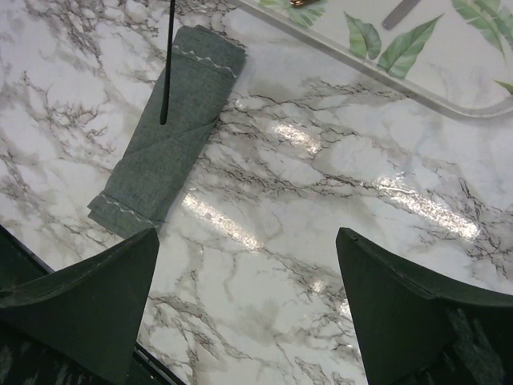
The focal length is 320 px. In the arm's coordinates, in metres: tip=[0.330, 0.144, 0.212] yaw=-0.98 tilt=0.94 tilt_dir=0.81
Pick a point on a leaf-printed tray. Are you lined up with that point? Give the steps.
Leaf-printed tray: at (447, 52)
Going straight down, the gripper lands at: (306, 217)
Error right in the image ≈ 0.137 m
Error up in the image ≈ 0.155 m
Image right, in the arm's axes = (cos(yaw), sin(yaw)) = (cos(-0.98), sin(-0.98)) = (0.557, -0.830)
Image up, in the arm's axes = (-sin(yaw), cos(yaw)) = (0.830, 0.557)
Move = error right × image right + error up × image up = 0.137 × (0.557, -0.830) + 0.155 × (0.830, 0.557) = (0.205, -0.027) m
Target = tip + move = (0.330, 0.144) + (0.205, -0.027) = (0.535, 0.117) m
Distance to move = √(0.205² + (-0.027)²) = 0.207 m
Lined up (within 0.02 m)? 0.207 ≥ 0.02, so no
